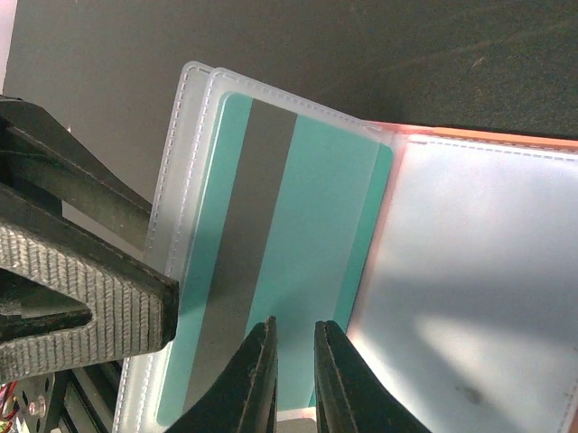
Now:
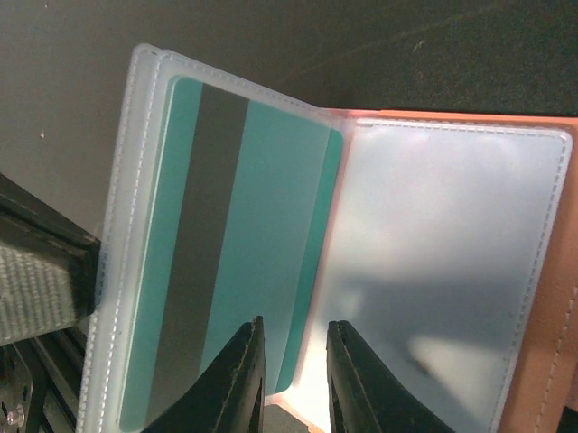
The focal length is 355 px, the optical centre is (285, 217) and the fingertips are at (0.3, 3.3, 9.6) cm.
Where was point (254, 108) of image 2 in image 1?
[302, 123]
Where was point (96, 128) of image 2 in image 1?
[126, 126]
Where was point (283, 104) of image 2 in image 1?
[331, 118]
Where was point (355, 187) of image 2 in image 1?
[405, 201]
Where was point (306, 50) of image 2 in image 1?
[353, 60]
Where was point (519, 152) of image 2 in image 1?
out of view
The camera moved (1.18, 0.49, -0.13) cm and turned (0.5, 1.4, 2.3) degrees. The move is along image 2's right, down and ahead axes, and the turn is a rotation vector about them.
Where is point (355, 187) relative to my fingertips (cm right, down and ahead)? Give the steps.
Match in image 1: (405, 201)
Lens distortion: small
Corrected for the turn = (405, 201) rotated by (-0.5, -1.4, -2.3) degrees = (395, 200)
Shift in x = 395 - 355 = 40 px
Pixels from centre = 395 - 285 = 110 px
Depth = (focal length * move right - pixels from centre * move ahead) / shift = (355 * 1.18 - 110 * (-0.13)) / 40 = (418.9 - (-14.3)) / 40 = 433.2 / 40 = 10.8 cm
Right of the camera = (x - centre x) * depth / focal length = (355 - 285) * 10.8 / 355 = 2.1 cm
Down from the camera = (y - centre y) * depth / focal length = (187 - 217) * 10.8 / 355 = -0.9 cm
From the fingertips = (right, down, depth) - fingertips = (2.1, -0.9, 10.8) - (0.3, 3.3, 9.6) = (1.8, -4.2, 1.2) cm
Between the fingers? no
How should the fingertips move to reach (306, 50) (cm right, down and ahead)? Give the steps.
Match in image 1: (353, 60)
Lens distortion: small
Corrected for the turn = (353, 60) rotated by (-0.5, -1.4, -2.3) degrees = (338, 62)
Shift in x = 338 - 306 = 32 px
Pixels from centre = 338 - 285 = 53 px
Depth = (focal length * move right - pixels from centre * move ahead) / shift = (355 * 1.18 - 53 * (-0.13)) / 32 = (418.9 - (-6.89)) / 32 = 425.79 / 32 = 13.3 cm
Right of the camera = (x - centre x) * depth / focal length = (306 - 285) * 13.3 / 355 = 0.8 cm
Down from the camera = (y - centre y) * depth / focal length = (50 - 217) * 13.3 / 355 = -6.3 cm
From the fingertips = (right, down, depth) - fingertips = (0.8, -6.3, 13.3) - (0.3, 3.3, 9.6) = (0.5, -9.6, 3.7) cm
Between the fingers? no
